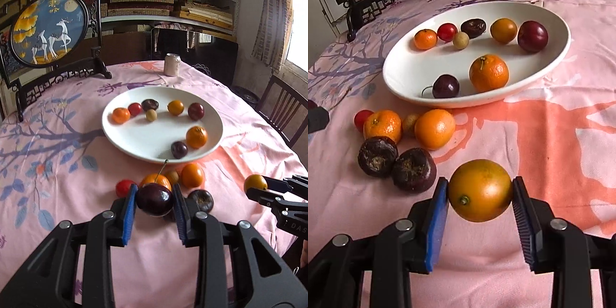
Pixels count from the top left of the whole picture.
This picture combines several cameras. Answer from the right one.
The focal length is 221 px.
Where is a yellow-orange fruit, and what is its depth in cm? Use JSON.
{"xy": [479, 190], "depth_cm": 10.5}
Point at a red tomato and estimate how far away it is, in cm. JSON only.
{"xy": [362, 117], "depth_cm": 23.4}
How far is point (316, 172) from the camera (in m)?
0.23
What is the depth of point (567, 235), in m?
0.07
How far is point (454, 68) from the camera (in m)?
0.28
